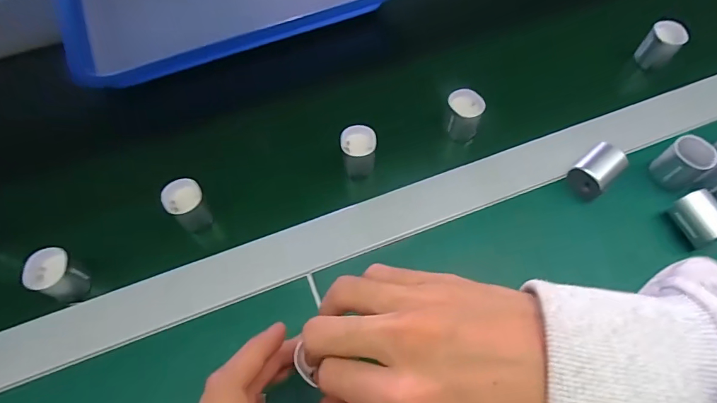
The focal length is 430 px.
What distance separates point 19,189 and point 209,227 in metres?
1.118

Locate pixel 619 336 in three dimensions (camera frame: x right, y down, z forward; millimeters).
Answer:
(98, 51, 161)

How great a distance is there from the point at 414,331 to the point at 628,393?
0.256 feet

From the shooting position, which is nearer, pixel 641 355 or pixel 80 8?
pixel 641 355

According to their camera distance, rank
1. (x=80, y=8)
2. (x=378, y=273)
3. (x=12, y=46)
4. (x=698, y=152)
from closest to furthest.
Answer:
(x=378, y=273) → (x=698, y=152) → (x=80, y=8) → (x=12, y=46)

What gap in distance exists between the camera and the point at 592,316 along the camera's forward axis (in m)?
0.166

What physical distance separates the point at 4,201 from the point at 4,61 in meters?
0.367

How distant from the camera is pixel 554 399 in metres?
0.155

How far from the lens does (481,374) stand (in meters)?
0.163

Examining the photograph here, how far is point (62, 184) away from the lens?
129.5 cm

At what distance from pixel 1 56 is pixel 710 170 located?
4.832ft

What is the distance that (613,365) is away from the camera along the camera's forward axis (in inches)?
6.19

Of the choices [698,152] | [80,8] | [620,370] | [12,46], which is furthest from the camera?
[12,46]

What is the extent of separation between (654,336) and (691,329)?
0.014 meters

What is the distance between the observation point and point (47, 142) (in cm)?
124.3

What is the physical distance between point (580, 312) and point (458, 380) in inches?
2.15

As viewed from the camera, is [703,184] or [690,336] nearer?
[690,336]

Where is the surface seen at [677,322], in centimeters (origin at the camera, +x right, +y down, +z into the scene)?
(12.0, 4.6, 16.2)

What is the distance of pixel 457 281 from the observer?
0.198 meters

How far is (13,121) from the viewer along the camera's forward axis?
45.45 inches

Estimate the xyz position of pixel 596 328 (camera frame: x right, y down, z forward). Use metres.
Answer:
(0.090, 0.048, 0.163)

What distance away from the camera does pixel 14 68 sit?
1.160m

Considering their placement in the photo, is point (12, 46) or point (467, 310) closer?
point (467, 310)
